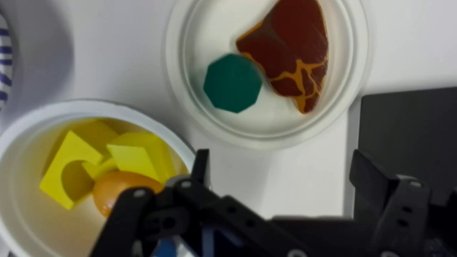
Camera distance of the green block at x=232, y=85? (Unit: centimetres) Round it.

20 cm

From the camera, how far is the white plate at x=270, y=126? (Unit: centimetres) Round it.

23 cm

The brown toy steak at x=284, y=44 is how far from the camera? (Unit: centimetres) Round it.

20 cm

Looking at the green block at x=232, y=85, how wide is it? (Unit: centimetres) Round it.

4 cm

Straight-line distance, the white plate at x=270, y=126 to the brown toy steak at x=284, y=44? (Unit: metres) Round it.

0.07 m

